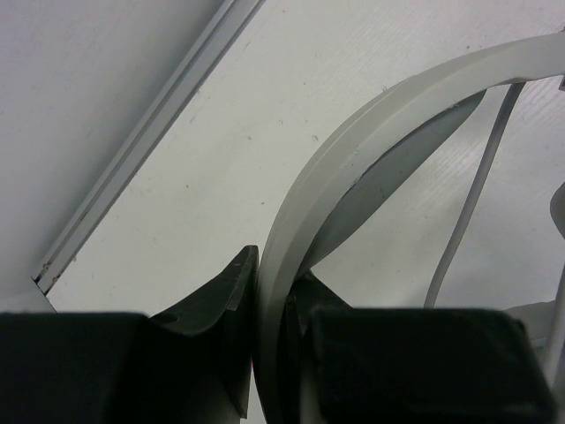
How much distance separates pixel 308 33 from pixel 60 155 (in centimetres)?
36.1

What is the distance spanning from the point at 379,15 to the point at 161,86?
0.299 m

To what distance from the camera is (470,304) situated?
34.8 centimetres

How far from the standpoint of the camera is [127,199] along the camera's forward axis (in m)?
0.480

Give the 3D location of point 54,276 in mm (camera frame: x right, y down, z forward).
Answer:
(-369, 95, 545)

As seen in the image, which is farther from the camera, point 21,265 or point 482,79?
point 21,265

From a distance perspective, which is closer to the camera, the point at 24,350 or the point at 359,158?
the point at 24,350

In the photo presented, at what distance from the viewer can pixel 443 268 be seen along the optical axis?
13.98 inches

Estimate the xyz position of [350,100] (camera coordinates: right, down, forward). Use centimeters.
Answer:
(7.2, -12.8, 37.8)

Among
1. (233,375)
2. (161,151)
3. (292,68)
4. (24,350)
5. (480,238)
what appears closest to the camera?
(24,350)

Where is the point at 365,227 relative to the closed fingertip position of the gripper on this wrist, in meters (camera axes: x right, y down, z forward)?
(0.095, -0.005, 0.229)

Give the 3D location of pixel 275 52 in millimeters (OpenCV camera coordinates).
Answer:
(-11, -193, 403)

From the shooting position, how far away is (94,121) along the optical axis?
459 millimetres

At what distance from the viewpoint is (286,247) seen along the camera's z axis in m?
0.091

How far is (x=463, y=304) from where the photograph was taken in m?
0.350

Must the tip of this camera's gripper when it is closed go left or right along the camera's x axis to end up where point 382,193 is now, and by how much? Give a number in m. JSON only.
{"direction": "right", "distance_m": 0.034}

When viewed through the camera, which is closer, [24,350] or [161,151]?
[24,350]

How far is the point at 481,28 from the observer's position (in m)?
0.335

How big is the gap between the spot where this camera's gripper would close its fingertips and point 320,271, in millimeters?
256

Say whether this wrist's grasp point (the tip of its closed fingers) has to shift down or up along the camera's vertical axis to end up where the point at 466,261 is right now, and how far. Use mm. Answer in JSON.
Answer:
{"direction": "down", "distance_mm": 29}

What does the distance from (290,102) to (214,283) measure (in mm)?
335

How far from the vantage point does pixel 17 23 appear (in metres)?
0.320

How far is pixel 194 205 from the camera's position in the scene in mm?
446

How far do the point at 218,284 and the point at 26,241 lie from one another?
58.3 centimetres

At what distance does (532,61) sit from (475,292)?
32.1 centimetres

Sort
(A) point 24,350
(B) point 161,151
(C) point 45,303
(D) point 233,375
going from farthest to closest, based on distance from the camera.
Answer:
1. (C) point 45,303
2. (B) point 161,151
3. (D) point 233,375
4. (A) point 24,350

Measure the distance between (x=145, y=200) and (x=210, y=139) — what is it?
129 mm
